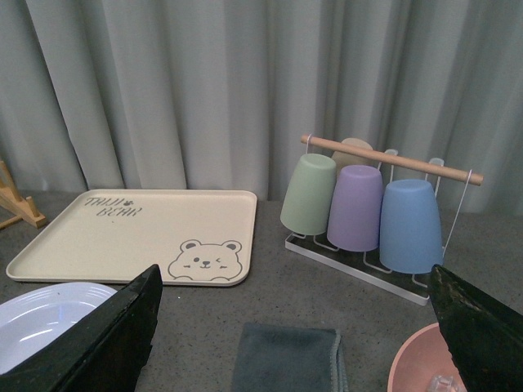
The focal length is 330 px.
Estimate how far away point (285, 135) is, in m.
0.646
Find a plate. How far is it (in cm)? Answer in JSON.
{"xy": [35, 318], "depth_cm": 40.5}
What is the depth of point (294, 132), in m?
0.632
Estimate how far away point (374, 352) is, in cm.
37.9
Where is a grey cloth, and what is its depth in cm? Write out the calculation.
Location: (280, 358)
Opposite edges: (237, 357), (342, 357)
Span in pixels = 342 - 237 = 105 px
Actual span ≈ 11.9 cm
Depth = focal length · actual span / span in pixels = 330 · 11.9 / 105 = 37.4 cm
